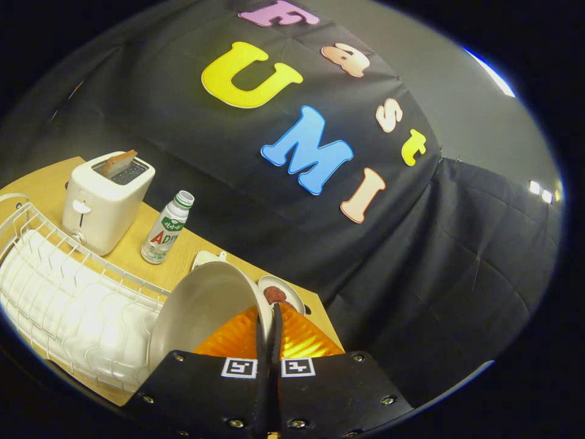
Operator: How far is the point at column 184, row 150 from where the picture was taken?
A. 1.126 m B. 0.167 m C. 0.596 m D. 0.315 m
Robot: C. 0.596 m
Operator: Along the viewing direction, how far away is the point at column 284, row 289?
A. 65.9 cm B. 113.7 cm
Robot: A. 65.9 cm
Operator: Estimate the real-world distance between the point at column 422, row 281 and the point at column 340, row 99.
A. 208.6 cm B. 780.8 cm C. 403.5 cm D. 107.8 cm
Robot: D. 107.8 cm
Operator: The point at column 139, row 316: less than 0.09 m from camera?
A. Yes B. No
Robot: B. No
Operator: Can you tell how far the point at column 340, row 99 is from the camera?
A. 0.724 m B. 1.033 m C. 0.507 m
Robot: A. 0.724 m
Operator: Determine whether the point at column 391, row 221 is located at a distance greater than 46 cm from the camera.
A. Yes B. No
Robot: A. Yes
